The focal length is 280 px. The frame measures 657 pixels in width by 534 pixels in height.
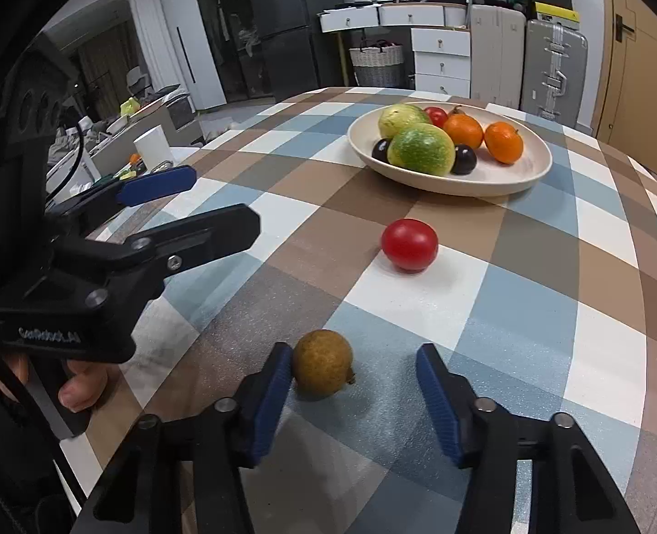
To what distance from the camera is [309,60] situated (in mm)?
1629

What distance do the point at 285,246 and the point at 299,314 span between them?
0.059m

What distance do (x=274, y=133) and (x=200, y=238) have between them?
0.326 meters

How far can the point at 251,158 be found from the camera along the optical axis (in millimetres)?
317

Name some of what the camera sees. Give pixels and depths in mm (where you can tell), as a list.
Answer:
- red tomato (410, 244): 140 mm
- small brown fruit (323, 368): 108 mm
- cream plate (531, 174)

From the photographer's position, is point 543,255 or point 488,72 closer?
point 543,255

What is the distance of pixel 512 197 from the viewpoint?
0.188 meters

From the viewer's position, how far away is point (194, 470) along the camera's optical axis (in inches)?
1.92

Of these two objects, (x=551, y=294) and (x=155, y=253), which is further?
(x=551, y=294)

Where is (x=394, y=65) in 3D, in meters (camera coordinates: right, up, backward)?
(0.379, 1.288, -1.408)

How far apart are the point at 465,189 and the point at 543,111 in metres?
1.550

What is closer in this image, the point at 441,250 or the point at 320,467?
the point at 320,467

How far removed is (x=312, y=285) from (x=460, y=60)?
168.7 cm

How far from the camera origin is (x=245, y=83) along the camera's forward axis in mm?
2218

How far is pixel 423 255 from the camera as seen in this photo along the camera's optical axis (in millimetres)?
140

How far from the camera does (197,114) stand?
2.883 m

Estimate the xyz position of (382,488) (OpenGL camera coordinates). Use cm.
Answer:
(2.0, -9.1, -8.8)

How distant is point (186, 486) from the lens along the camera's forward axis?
9.8 cm
